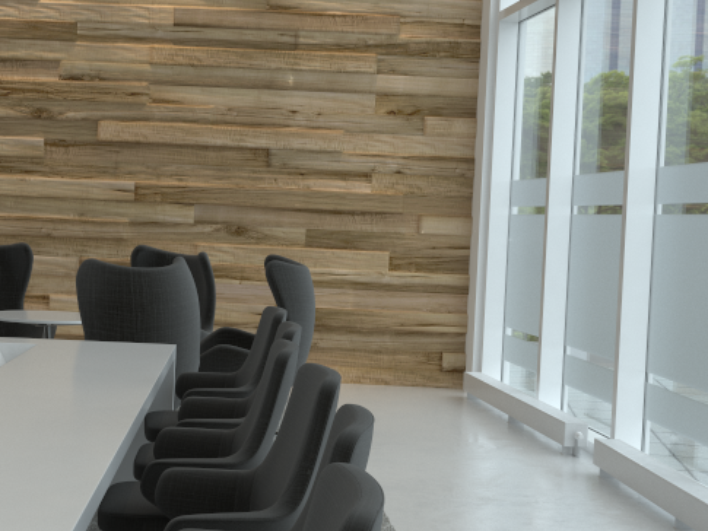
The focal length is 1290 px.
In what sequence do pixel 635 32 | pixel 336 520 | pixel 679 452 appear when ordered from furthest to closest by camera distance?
pixel 635 32, pixel 679 452, pixel 336 520

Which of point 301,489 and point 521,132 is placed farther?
point 521,132

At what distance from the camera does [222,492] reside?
385cm

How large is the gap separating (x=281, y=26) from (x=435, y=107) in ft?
4.90

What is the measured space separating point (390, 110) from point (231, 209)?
161 cm

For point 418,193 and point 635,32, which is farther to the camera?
point 418,193

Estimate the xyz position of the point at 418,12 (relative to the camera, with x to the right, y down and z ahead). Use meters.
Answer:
(0.55, -2.17, 11.12)

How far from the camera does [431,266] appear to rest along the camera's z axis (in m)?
11.2

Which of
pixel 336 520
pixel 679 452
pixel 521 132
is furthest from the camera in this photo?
pixel 521 132

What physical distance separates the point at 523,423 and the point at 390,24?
372cm

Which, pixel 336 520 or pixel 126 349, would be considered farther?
pixel 126 349

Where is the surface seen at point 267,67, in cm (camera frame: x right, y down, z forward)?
(-74, -170, 1105)

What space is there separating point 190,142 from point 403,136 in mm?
1831

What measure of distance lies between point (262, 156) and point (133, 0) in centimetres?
174

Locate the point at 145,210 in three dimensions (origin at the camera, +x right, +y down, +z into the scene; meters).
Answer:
(-1.80, -0.47, 11.08)

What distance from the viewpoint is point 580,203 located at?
9.20 metres

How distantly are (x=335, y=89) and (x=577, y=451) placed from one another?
4.28 meters

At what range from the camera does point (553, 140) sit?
9358 millimetres

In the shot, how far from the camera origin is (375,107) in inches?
439

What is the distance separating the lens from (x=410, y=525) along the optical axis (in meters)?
6.03

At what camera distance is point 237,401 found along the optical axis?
17.7 feet

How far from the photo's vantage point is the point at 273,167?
11.1m

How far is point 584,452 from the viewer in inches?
327
